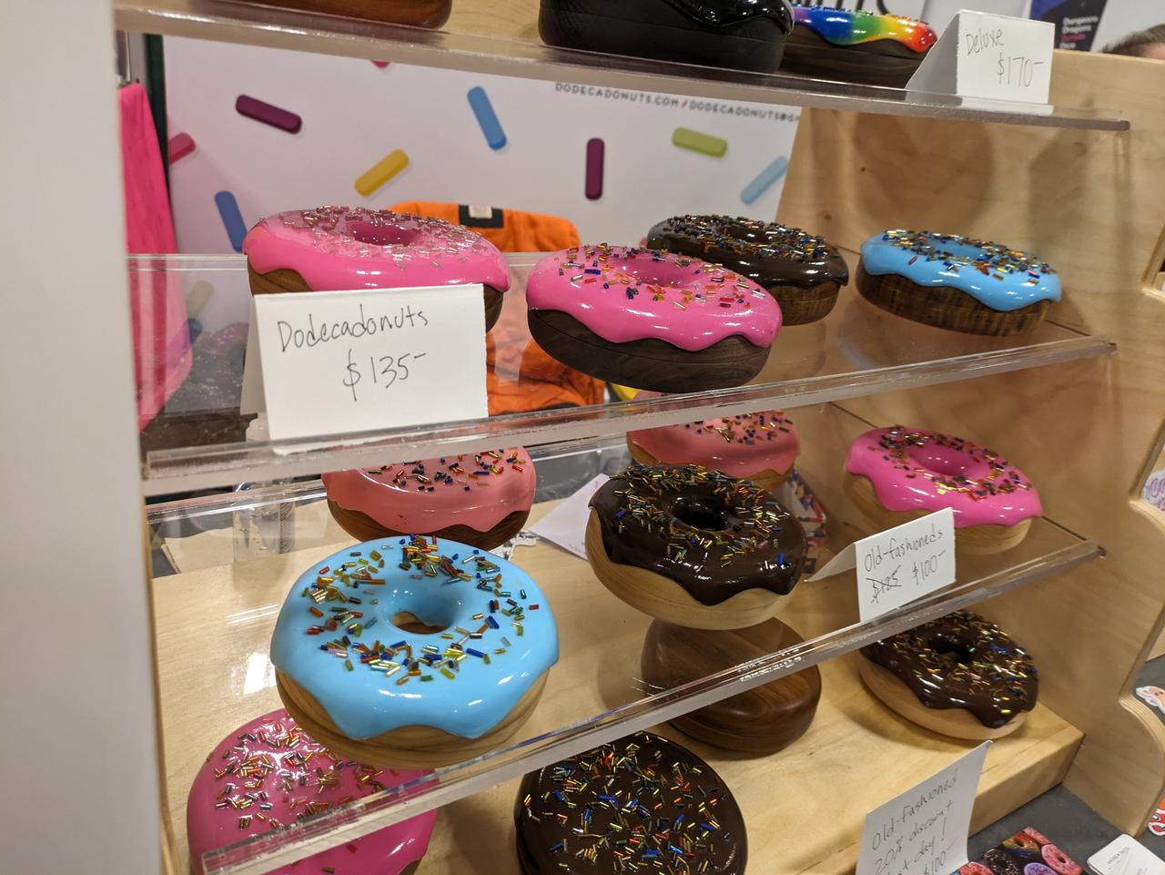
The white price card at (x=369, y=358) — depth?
0.456 meters

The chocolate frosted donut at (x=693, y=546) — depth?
0.633 meters

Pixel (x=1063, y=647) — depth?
0.815 meters

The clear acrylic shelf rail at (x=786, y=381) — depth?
0.601 meters

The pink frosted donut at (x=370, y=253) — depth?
0.522 meters

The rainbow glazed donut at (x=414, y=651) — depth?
0.521 meters

